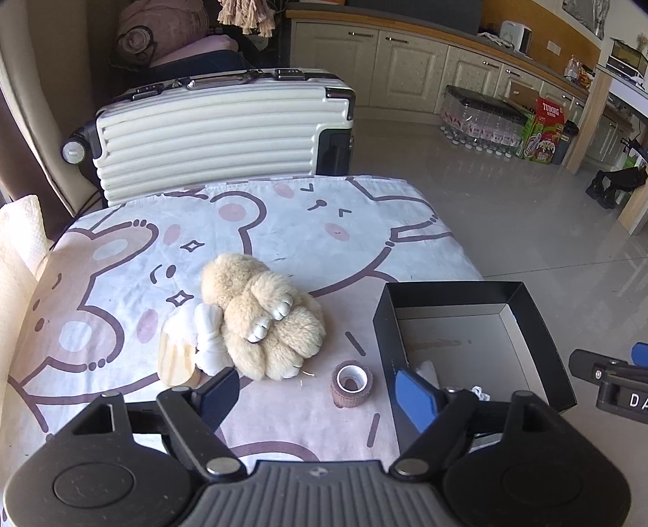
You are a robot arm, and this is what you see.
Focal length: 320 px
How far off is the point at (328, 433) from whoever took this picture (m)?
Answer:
0.279 m.
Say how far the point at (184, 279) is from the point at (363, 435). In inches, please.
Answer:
~11.8 in
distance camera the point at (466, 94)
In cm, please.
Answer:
It's roughly 120.9 cm from the lens.
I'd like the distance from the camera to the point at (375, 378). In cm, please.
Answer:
It's about 32.5 cm away.
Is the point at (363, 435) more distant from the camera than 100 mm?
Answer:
Yes.
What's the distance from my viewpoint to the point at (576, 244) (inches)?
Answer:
Around 35.5 in.
